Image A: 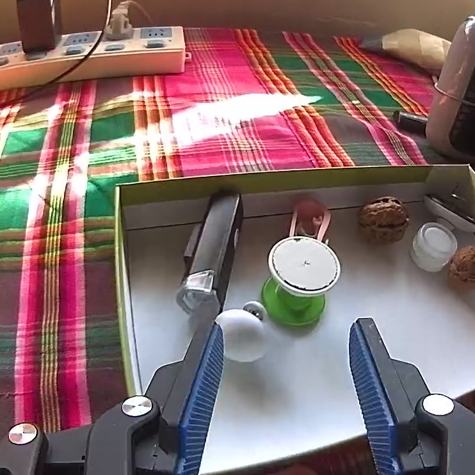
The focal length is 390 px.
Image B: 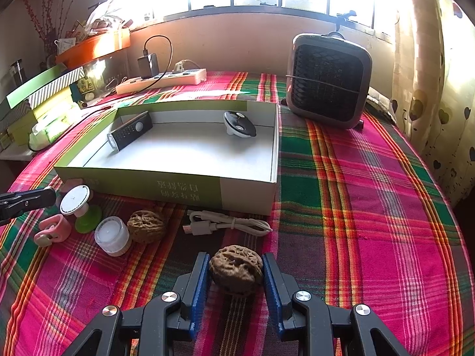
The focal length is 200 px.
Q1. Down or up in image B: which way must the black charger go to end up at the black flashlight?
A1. down

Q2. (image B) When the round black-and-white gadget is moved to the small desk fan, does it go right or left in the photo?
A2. right

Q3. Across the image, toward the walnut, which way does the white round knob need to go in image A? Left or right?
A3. right

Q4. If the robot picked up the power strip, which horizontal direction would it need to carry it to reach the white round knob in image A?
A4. right

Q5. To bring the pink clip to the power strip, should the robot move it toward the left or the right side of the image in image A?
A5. left

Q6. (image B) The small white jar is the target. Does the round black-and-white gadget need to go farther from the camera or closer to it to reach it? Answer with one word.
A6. closer

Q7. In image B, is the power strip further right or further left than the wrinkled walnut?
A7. left

